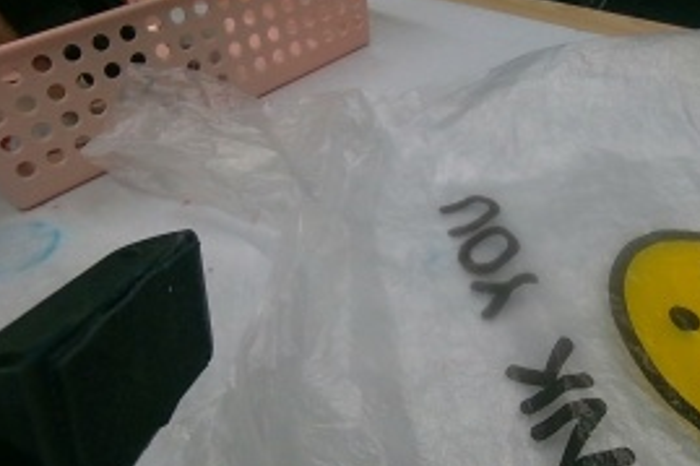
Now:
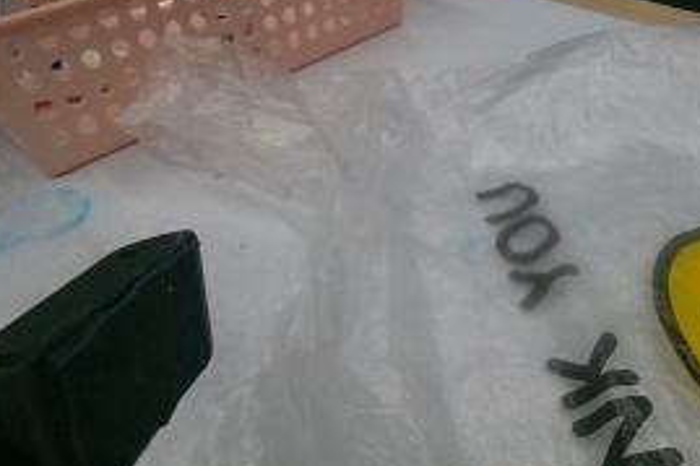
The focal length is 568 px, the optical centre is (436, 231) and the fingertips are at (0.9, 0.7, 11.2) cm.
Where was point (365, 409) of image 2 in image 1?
[325, 424]
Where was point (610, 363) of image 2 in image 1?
[565, 367]
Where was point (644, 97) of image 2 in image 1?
[600, 107]
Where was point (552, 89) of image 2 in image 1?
[512, 103]
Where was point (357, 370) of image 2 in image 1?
[319, 386]
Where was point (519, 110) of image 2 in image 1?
[480, 124]
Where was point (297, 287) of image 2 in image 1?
[261, 307]
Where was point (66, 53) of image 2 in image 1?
[31, 88]
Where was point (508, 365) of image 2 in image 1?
[469, 375]
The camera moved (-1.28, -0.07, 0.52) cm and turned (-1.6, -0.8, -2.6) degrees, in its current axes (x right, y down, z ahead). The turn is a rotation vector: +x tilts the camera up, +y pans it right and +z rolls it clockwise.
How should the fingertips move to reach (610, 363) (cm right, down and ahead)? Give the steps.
Same point in image 1: (565, 367)
Lens distortion: small
Corrected for the turn = (565, 367) rotated by (1.6, 0.8, 2.6) degrees = (567, 357)
Disparity in x = 567 - 610 = -43 px
Pixels from centre = 567 - 436 = 131 px
Depth = (focal length * move right - pixels from centre * move ahead) / disparity = (568 * (-1.28) - 131 * 0.52) / (-43) = (-727.04 - 68.12) / (-43) = -795.16 / (-43) = 18.5 cm
Right of the camera = (x - centre x) * depth / focal length = (610 - 436) * 18.5 / 568 = 5.7 cm
Down from the camera = (y - centre y) * depth / focal length = (363 - 231) * 18.5 / 568 = 4.3 cm
From the fingertips = (right, down, depth) - fingertips = (5.7, 4.3, 18.5) - (0.9, 0.7, 11.2) = (4.8, 3.6, 7.3) cm
Is that point where the fingertips would close? no
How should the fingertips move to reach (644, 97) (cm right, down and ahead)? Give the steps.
Same point in image 1: (600, 107)
Lens distortion: small
Corrected for the turn = (600, 107) rotated by (1.6, 0.8, 2.6) degrees = (616, 98)
Disparity in x = 616 - 644 = -28 px
Pixels from centre = 616 - 436 = 180 px
Depth = (focal length * move right - pixels from centre * move ahead) / disparity = (568 * (-1.28) - 180 * 0.52) / (-28) = (-727.04 - 93.6) / (-28) = -820.64 / (-28) = 29.3 cm
Right of the camera = (x - centre x) * depth / focal length = (644 - 436) * 29.3 / 568 = 10.7 cm
Down from the camera = (y - centre y) * depth / focal length = (97 - 231) * 29.3 / 568 = -6.9 cm
From the fingertips = (right, down, depth) - fingertips = (10.7, -6.9, 29.3) - (0.9, 0.7, 11.2) = (9.8, -7.6, 18.1) cm
Is that point where the fingertips would close? no
